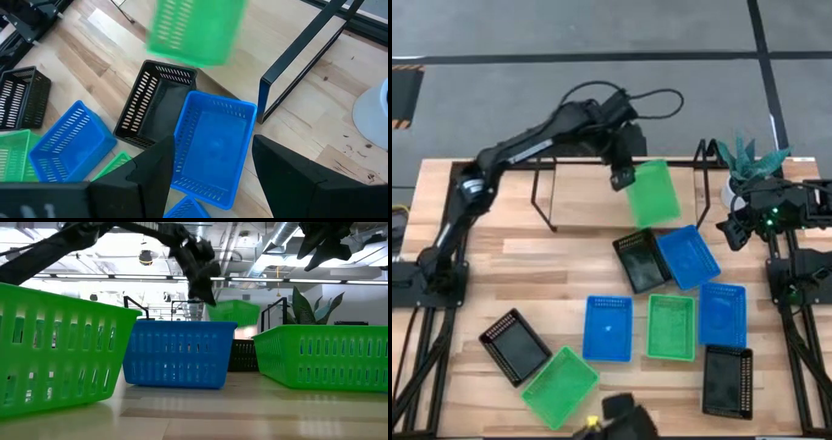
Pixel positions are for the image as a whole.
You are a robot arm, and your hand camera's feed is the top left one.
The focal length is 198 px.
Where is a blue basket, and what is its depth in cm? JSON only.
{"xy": [211, 145], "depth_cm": 34.8}
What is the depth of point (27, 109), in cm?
44.3
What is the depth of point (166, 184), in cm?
8.7
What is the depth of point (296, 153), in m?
0.080
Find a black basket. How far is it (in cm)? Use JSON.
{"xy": [159, 103], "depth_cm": 40.6}
